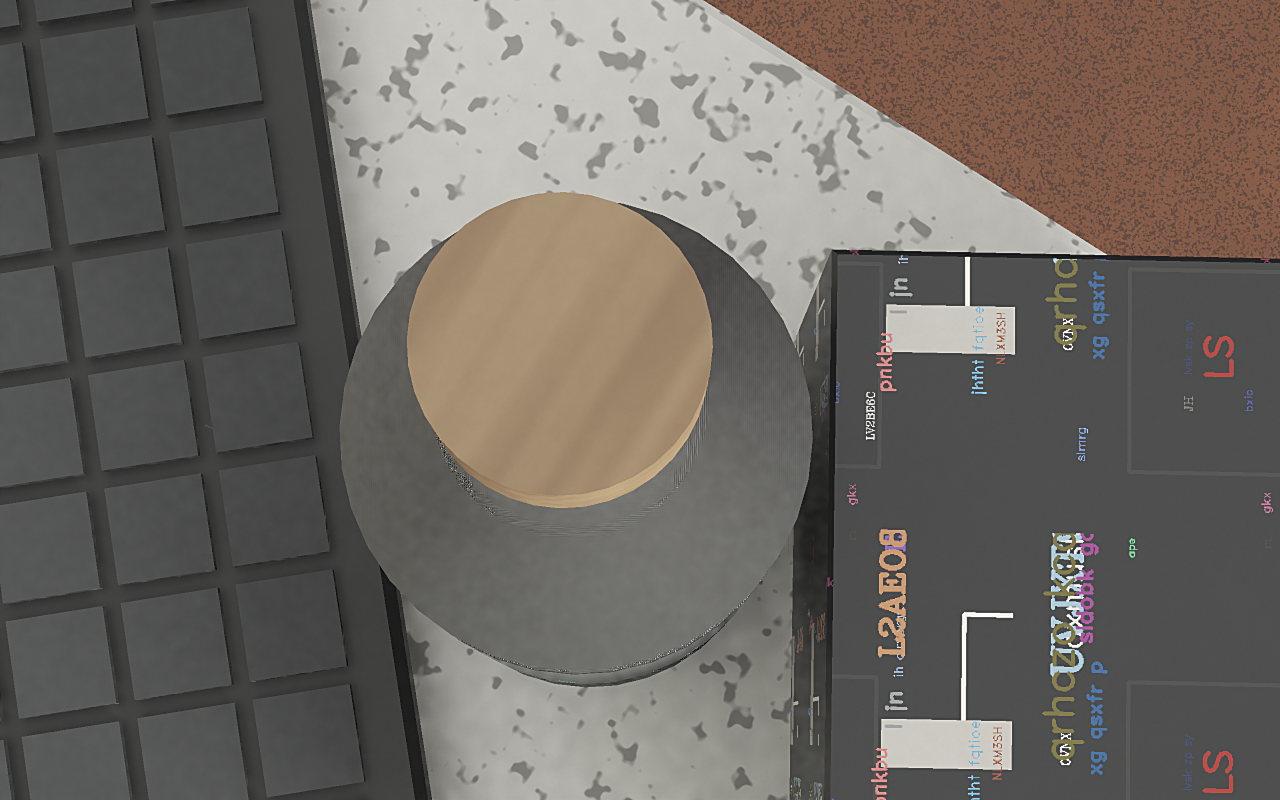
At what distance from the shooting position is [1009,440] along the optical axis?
0.447m

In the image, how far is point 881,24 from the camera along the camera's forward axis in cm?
129.0

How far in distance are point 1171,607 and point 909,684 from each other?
3.8cm

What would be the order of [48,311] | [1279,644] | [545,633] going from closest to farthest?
[545,633]
[1279,644]
[48,311]

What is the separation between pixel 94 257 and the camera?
53.5 cm

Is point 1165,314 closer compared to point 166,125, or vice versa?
point 1165,314

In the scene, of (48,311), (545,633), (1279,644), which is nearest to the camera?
(545,633)

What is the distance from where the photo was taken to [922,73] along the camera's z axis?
1.288 metres

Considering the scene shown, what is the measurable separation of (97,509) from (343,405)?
0.135m

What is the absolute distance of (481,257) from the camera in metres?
0.316

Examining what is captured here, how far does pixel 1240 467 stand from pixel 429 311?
168 millimetres

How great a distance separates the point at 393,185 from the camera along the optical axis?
551 mm

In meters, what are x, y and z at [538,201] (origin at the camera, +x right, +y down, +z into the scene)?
(-0.010, -0.020, 0.317)

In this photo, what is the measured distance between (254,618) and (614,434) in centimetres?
22.3

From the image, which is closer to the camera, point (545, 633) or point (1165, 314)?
point (545, 633)

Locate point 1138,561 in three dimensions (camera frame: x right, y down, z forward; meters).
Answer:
(0.069, 0.022, 0.445)

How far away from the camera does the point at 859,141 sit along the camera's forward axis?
552 mm

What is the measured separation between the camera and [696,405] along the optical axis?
315mm

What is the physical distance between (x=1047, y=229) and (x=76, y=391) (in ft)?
0.546

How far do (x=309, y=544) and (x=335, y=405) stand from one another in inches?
0.93

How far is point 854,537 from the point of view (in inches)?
17.54

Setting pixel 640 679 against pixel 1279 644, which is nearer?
pixel 1279 644

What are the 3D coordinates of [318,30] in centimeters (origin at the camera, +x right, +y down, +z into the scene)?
(-5.5, -6.4, 55.4)
